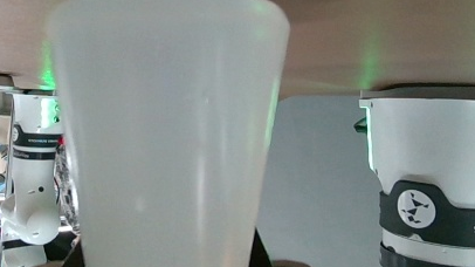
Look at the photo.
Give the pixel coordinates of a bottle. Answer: [165, 162]
